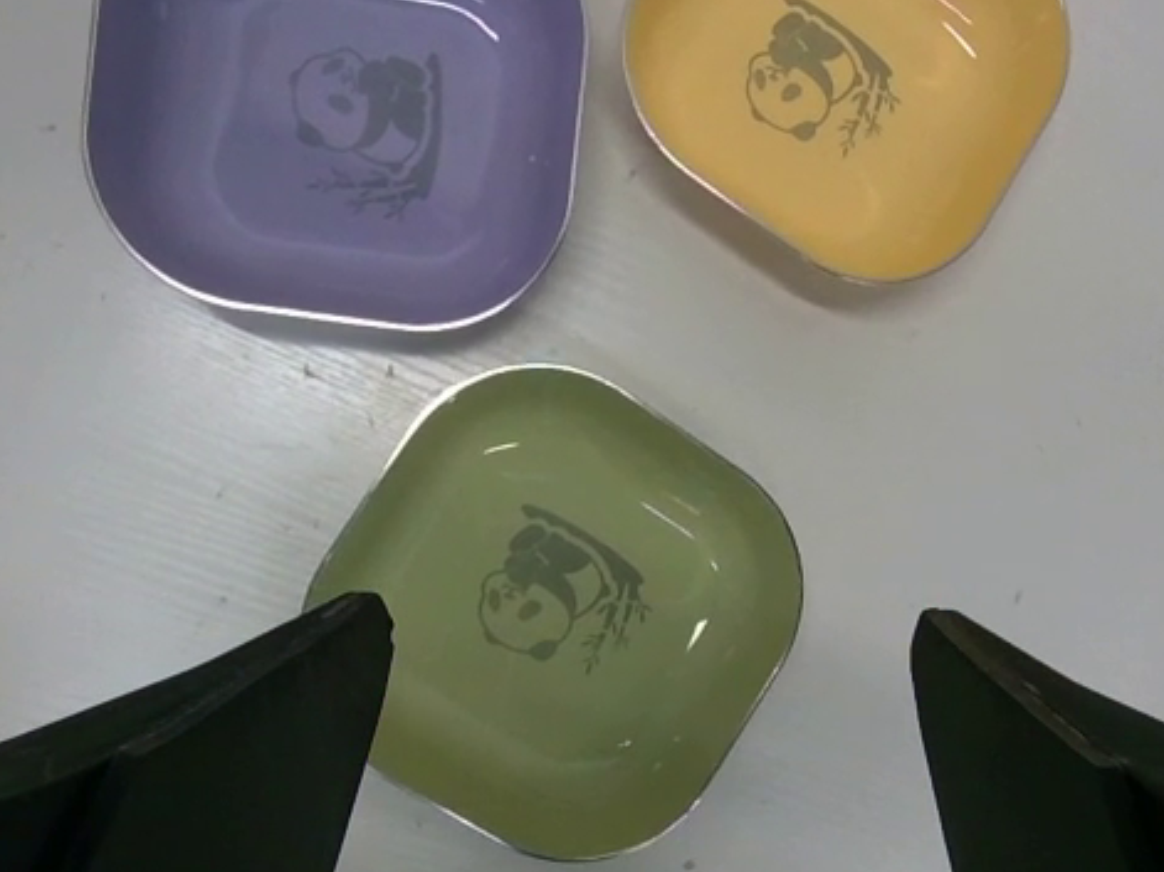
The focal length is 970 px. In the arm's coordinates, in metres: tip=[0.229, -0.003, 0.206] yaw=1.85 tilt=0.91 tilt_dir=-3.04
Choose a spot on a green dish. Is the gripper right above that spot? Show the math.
Green dish: pixel (589, 579)
Where the gripper would land: (543, 566)
Error right in the image: about 0.016 m
Error up in the image: about -0.005 m
Image right, in the arm's axes = (cos(yaw), sin(yaw)) = (cos(1.85), sin(1.85)) = (-0.276, 0.961)
Image up, in the arm's axes = (-sin(yaw), cos(yaw)) = (-0.961, -0.276)
Move = error right * image right + error up * image up = 0.016 * (-0.276, 0.961) + (-0.005) * (-0.961, -0.276) = (0.000, 0.017) m
Goal = tip + move = (0.229, -0.003) + (0.000, 0.017) = (0.229, 0.014) m
Distance to move = sqrt(0.000^2 + 0.017^2) = 0.017 m
Lined up (within 0.02 m)? 0.017 < 0.02, so yes
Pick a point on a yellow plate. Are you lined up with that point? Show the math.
Yellow plate: pixel (851, 72)
Where the gripper would land: (543, 566)
Error right in the image: about 0.111 m
Error up in the image: about 0.184 m
Image right, in the arm's axes = (cos(yaw), sin(yaw)) = (cos(1.85), sin(1.85)) = (-0.276, 0.961)
Image up, in the arm's axes = (-sin(yaw), cos(yaw)) = (-0.961, -0.276)
Move = error right * image right + error up * image up = 0.111 * (-0.276, 0.961) + 0.184 * (-0.961, -0.276) = (-0.207, 0.056) m
Goal = tip + move = (0.229, -0.003) + (-0.207, 0.056) = (0.022, 0.053) m
Distance to move = sqrt((-0.207)^2 + 0.056^2) = 0.214 m
Lined up (within 0.02 m)? 0.214 >= 0.02, so no
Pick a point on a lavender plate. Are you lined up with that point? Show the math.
Lavender plate: pixel (334, 95)
Where the gripper would land: (543, 566)
Error right in the image: about -0.071 m
Error up in the image: about 0.158 m
Image right, in the arm's axes = (cos(yaw), sin(yaw)) = (cos(1.85), sin(1.85)) = (-0.276, 0.961)
Image up, in the arm's axes = (-sin(yaw), cos(yaw)) = (-0.961, -0.276)
Move = error right * image right + error up * image up = -0.071 * (-0.276, 0.961) + 0.158 * (-0.961, -0.276) = (-0.132, -0.112) m
Goal = tip + move = (0.229, -0.003) + (-0.132, -0.112) = (0.097, -0.115) m
Distance to move = sqrt((-0.132)^2 + (-0.112)^2) = 0.173 m
Lined up (within 0.02 m)? 0.173 >= 0.02, so no
